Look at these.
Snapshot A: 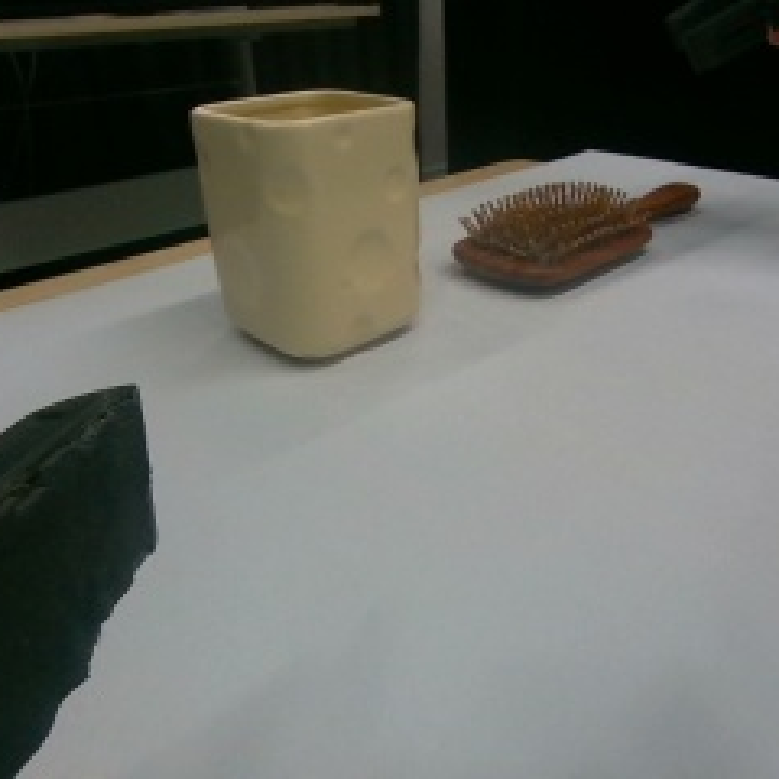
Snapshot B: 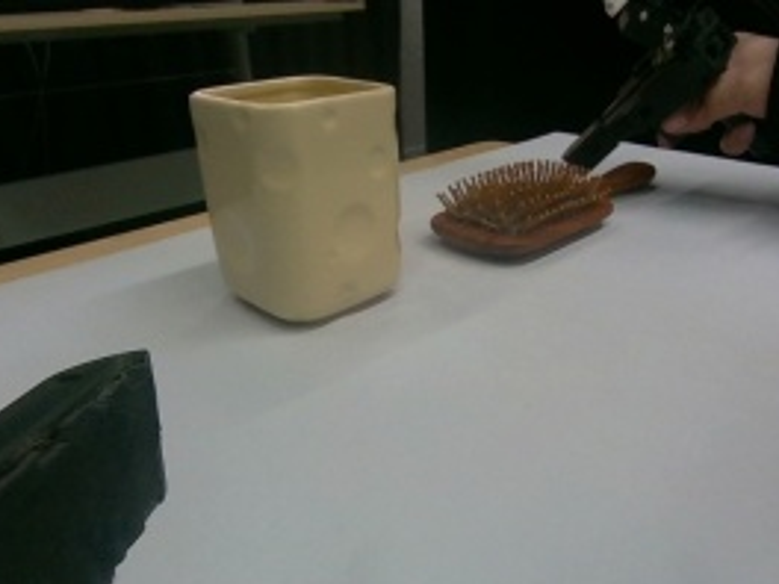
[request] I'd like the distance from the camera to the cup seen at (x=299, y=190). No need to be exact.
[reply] 295 mm, roughly.
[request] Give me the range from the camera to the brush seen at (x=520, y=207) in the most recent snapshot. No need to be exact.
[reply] 424 mm or so.
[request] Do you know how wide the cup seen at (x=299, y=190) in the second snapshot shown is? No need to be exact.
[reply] About 100 mm.
